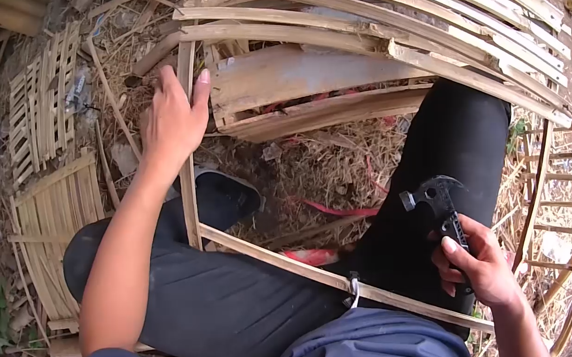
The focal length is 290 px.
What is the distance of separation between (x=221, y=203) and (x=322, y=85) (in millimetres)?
326

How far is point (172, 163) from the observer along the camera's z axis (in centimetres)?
31.5

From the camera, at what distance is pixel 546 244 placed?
691mm

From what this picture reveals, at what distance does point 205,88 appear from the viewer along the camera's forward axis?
34.5 cm

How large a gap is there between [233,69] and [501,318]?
511 mm

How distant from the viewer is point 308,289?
394 mm

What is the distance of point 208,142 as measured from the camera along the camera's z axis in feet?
2.51

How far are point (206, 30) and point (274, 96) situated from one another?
5.56 inches

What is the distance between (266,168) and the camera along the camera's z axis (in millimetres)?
749

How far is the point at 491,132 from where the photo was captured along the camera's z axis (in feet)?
0.91

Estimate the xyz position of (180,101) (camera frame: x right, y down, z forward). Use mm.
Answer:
(-133, -97, 329)

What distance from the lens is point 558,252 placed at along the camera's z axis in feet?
2.23

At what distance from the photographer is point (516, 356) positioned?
0.22 m

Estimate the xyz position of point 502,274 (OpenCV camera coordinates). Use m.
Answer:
(0.237, 0.102, 0.235)

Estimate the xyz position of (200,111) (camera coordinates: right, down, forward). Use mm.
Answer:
(-108, -86, 342)
